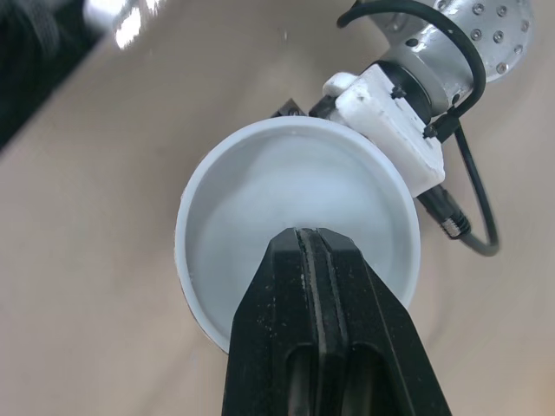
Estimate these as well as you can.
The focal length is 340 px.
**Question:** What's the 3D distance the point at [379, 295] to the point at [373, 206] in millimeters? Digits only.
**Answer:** 41

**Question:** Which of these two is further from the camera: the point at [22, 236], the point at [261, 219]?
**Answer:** point at [22, 236]

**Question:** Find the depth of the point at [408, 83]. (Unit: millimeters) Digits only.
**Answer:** 167

